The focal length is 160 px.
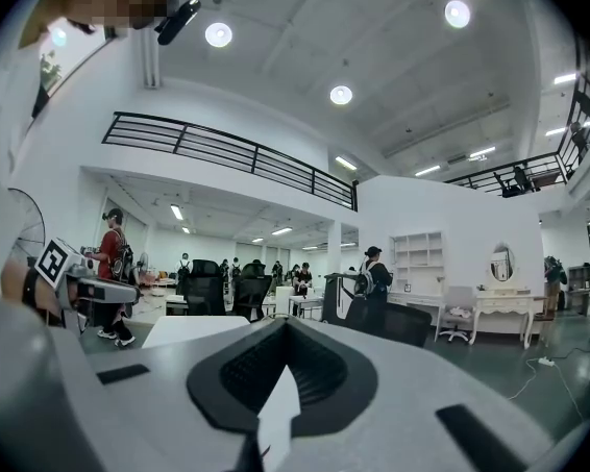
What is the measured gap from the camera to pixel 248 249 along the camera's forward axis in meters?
6.673

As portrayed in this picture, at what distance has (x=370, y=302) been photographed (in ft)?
2.735

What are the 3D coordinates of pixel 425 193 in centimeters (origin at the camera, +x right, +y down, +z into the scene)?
(271.9, -89.4, 269.3)

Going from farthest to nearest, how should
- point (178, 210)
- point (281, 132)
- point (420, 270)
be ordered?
point (281, 132)
point (178, 210)
point (420, 270)

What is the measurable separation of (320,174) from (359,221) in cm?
171.3

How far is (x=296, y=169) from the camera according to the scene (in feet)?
11.983

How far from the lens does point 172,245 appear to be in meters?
5.536

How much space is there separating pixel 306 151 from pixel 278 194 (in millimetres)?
1997

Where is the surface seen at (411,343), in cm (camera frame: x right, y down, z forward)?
(52.1, 46.8, 52.2)

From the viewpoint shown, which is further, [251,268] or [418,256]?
[418,256]

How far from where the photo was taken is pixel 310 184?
155.68 inches

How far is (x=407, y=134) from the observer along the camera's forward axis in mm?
4598

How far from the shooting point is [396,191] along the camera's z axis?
3325mm

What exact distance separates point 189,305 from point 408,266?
3.618 m

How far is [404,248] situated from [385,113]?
4.523 metres

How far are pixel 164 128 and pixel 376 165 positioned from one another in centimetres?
679.4

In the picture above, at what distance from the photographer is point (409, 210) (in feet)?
9.804

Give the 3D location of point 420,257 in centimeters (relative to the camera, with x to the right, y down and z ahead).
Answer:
(244.4, 41.0, 259.1)

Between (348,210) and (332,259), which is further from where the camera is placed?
(348,210)

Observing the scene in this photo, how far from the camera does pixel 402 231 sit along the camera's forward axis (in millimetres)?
3057

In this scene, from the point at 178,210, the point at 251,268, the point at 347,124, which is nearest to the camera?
the point at 251,268

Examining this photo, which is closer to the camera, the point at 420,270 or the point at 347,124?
the point at 420,270

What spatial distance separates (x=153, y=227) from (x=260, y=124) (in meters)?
5.892
